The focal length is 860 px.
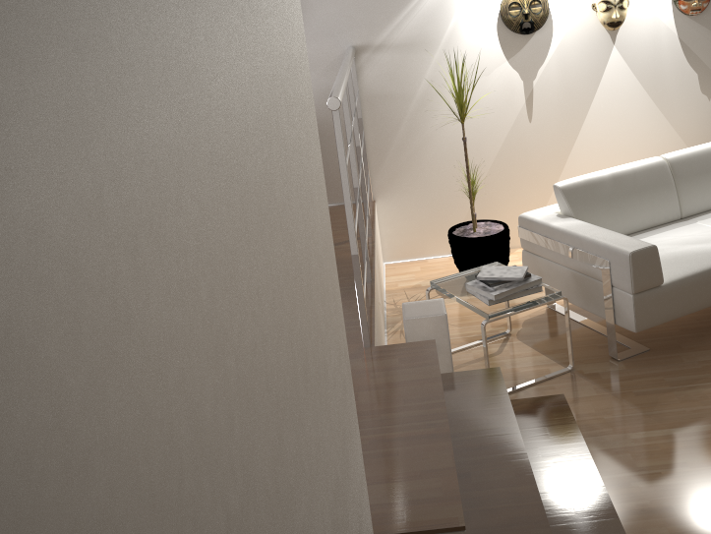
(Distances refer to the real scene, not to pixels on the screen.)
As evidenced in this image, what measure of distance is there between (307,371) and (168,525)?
2.71 ft

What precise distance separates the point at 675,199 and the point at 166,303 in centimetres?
450

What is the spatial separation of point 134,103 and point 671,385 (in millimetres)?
3700

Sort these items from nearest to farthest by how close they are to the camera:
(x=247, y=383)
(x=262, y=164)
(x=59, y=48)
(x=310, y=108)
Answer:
(x=59, y=48) < (x=247, y=383) < (x=262, y=164) < (x=310, y=108)

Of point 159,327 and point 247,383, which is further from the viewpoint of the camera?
point 247,383

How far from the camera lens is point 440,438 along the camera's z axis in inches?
115

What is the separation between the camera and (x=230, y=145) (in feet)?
3.28

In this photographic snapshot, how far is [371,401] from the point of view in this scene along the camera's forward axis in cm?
321

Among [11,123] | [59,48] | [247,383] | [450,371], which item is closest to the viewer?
[11,123]

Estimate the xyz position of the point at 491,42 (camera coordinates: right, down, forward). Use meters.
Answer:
(0.88, -1.44, 5.44)

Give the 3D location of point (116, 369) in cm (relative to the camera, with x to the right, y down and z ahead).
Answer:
(-15, 6, 57)

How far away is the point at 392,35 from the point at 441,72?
397 mm

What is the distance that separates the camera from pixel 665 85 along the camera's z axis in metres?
5.50

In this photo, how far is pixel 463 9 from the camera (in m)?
5.37

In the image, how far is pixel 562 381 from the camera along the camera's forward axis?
13.5 feet

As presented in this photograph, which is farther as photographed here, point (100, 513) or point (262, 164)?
point (262, 164)

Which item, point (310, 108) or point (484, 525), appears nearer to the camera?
point (310, 108)

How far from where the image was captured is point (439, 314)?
3792mm

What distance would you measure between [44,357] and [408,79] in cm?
525

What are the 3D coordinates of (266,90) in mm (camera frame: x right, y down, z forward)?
(-140, -274, 1332)

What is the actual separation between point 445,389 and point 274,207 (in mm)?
2359

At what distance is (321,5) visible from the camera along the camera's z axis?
538 cm

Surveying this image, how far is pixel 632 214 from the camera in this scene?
4.64 metres
